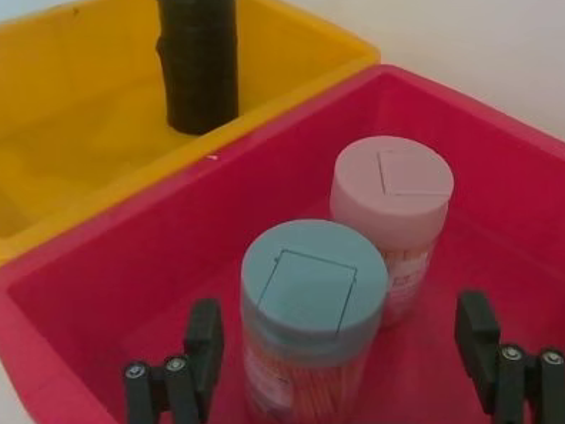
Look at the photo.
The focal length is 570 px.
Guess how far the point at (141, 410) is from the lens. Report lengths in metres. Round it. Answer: 0.14 metres.
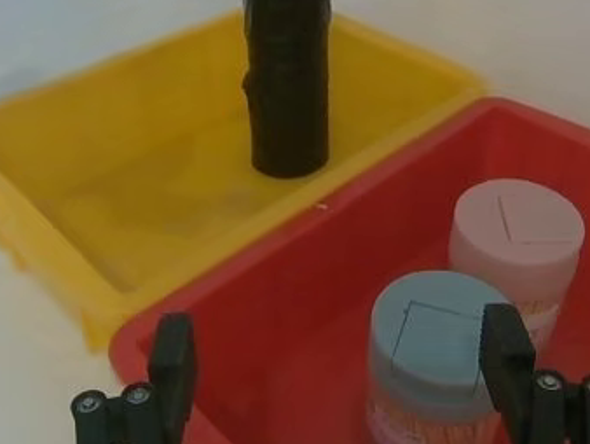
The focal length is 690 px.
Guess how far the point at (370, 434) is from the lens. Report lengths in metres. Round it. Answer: 0.25 metres.
